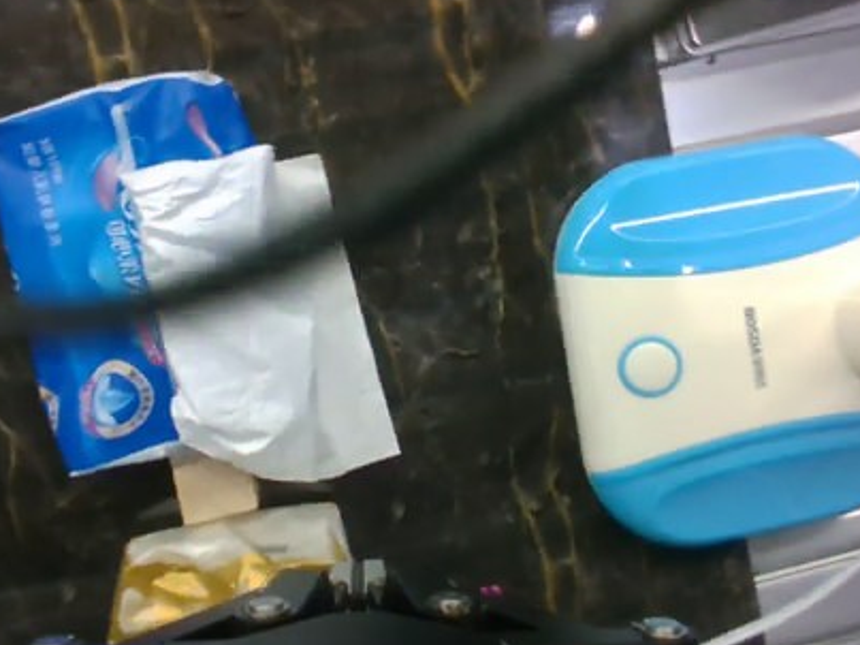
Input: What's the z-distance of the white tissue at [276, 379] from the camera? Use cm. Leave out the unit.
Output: 37.9
